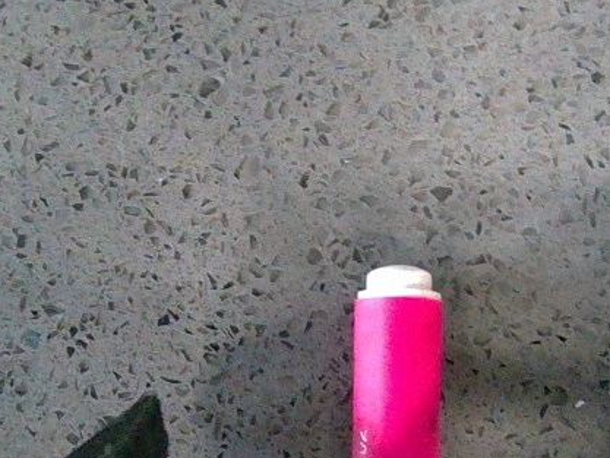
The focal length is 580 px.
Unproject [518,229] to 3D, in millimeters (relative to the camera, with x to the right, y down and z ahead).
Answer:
(39, 0, 106)

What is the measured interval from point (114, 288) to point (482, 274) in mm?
70

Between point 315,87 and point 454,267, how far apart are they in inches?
1.75

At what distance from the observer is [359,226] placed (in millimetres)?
110

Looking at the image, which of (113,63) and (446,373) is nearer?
(446,373)

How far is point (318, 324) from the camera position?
107 mm

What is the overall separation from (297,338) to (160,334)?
1.04 inches

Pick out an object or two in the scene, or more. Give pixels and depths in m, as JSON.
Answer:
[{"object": "pink pen", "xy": [398, 439], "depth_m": 0.090}]

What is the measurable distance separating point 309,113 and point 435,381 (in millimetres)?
57

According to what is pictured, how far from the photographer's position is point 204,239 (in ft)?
0.373

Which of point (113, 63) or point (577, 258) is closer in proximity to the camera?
point (577, 258)

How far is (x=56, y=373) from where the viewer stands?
4.41 inches

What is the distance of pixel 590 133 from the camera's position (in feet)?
0.354

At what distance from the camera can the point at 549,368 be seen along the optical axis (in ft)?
0.328

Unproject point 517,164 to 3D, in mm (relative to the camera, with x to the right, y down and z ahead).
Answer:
(40, -12, 108)

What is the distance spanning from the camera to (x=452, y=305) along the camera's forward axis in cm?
10.4

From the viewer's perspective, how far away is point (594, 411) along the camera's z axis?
0.097 meters
